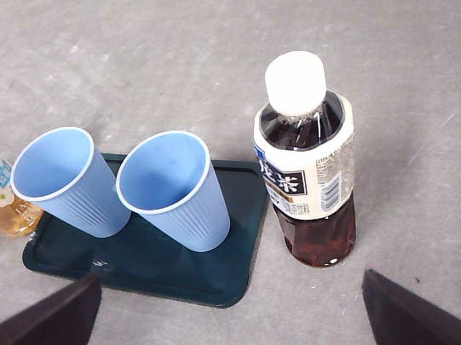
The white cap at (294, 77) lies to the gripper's right.
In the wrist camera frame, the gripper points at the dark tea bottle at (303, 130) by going up.
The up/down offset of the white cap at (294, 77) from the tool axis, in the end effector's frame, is 5.5 cm up.
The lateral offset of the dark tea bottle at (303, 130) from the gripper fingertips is 3.9 cm to the right.
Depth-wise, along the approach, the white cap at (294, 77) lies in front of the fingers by 10.7 cm.
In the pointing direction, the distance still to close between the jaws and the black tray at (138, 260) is 24.5 cm.
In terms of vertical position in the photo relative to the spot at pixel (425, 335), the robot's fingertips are further up.
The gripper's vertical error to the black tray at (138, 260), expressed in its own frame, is 14.1 cm down.
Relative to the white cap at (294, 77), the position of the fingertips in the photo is lower.
